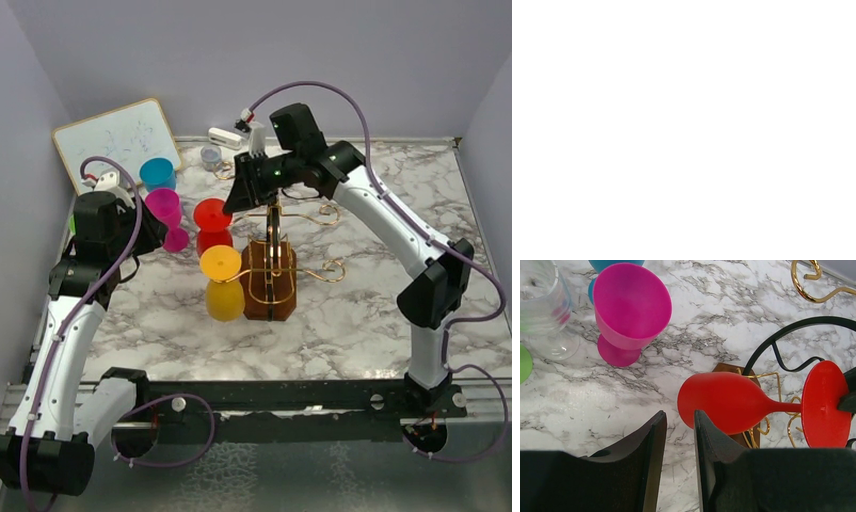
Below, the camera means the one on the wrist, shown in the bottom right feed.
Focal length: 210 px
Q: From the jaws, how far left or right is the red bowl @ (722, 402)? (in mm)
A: 47 mm to the right
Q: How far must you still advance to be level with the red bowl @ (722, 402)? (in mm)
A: 66 mm
